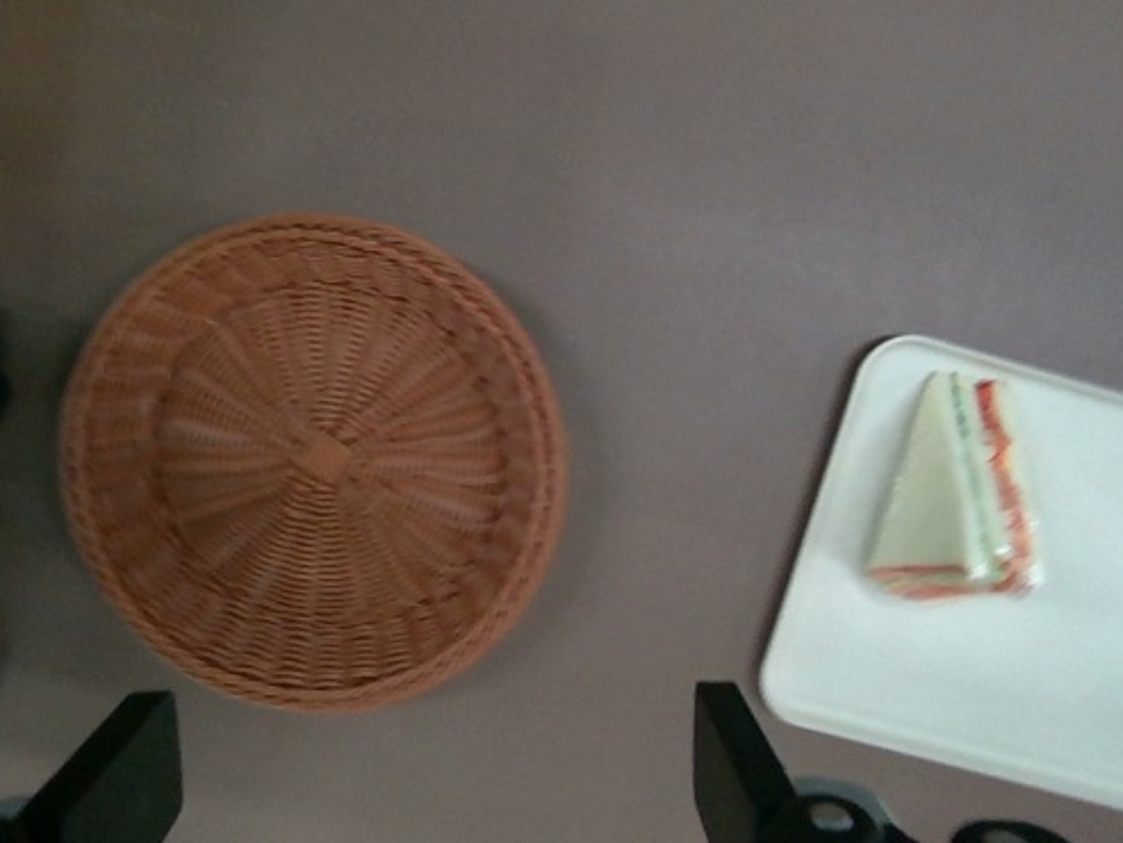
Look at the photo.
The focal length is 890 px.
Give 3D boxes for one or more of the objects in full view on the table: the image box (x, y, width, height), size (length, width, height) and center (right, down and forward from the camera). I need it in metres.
1. round wicker basket: [62, 214, 503, 497], [0.284, 0.284, 0.057], [-0.145, 0.026, 0.538] m

